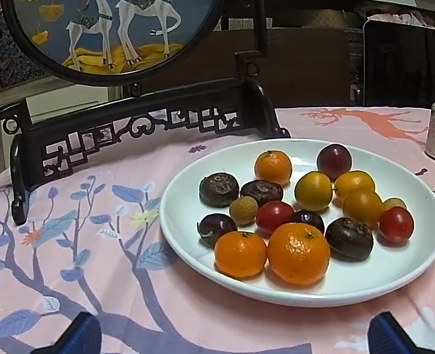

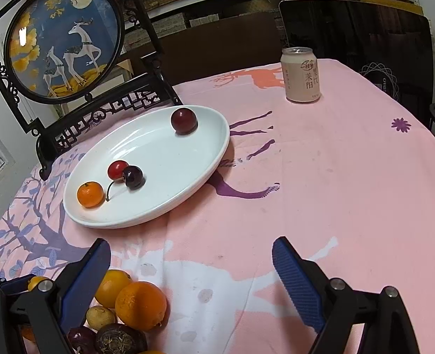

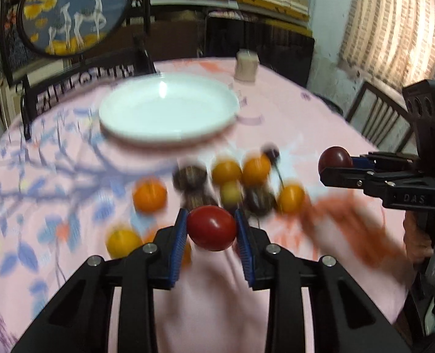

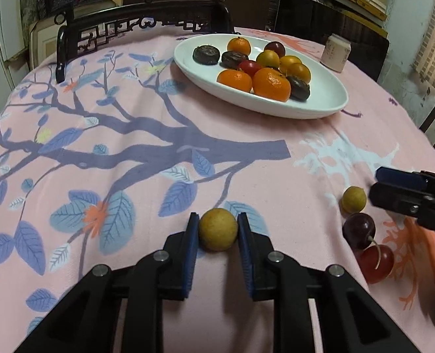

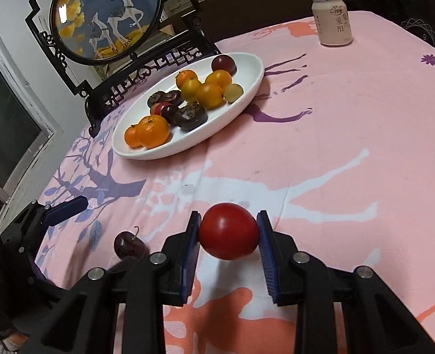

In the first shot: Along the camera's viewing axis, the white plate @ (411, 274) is 184 mm out.
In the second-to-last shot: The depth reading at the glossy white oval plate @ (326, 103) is 244 mm.
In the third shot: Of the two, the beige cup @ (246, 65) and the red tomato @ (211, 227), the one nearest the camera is the red tomato.
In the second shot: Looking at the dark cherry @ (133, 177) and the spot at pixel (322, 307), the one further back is the dark cherry @ (133, 177).
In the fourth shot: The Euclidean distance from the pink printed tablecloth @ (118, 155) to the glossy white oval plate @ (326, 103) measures 268 mm.
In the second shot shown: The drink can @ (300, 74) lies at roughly 309 mm from the camera.
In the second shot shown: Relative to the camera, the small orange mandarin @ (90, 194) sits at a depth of 248 mm.
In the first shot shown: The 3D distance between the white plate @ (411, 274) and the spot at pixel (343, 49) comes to 1100 mm.
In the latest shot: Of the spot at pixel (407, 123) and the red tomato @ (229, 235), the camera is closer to the red tomato @ (229, 235).
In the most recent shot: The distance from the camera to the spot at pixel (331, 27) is 260 mm.
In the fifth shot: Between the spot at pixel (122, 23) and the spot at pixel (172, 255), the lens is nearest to the spot at pixel (172, 255).
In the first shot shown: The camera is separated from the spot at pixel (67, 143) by 429 mm.
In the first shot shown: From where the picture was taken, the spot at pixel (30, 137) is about 401 mm away.
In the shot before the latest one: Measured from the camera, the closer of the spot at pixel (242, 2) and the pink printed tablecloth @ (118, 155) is the pink printed tablecloth @ (118, 155).
